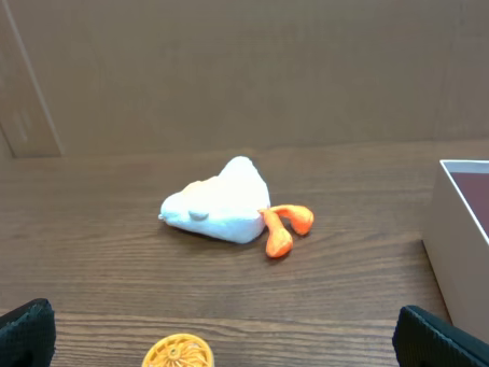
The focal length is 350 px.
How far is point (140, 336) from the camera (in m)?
0.29
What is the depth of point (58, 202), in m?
0.51
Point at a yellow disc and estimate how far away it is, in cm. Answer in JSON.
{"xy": [179, 358], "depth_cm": 24.6}
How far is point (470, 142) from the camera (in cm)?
54.8
